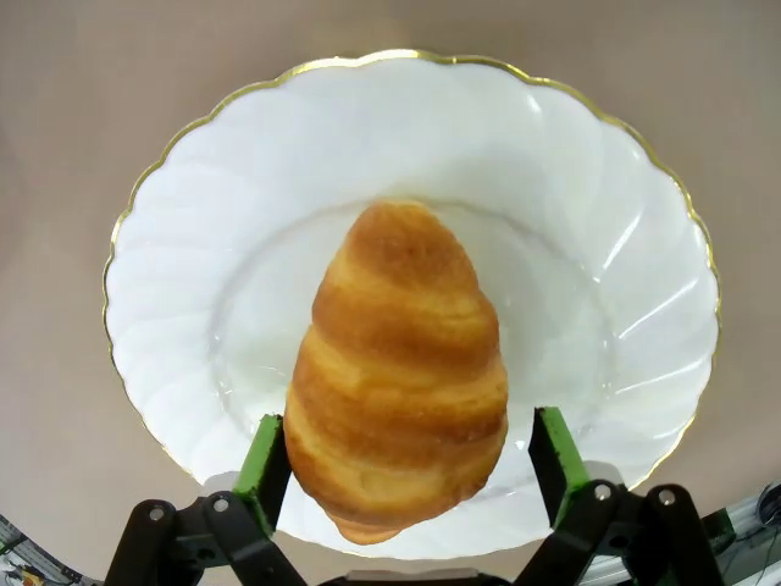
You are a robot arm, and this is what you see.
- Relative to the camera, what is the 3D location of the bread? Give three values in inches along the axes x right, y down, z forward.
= (0.1, 1.0, 4.1)
